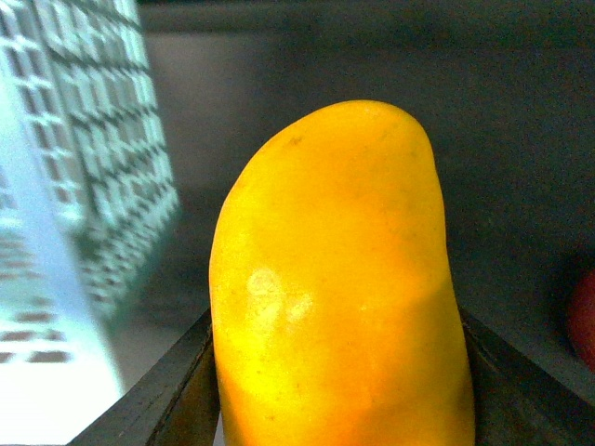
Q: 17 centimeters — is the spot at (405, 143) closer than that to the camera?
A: yes
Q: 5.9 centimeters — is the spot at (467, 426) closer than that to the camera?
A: no
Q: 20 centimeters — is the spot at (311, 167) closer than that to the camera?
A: yes
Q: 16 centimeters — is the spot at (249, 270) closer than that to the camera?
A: yes
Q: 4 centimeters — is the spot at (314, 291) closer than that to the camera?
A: no
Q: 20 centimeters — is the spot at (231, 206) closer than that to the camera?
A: yes
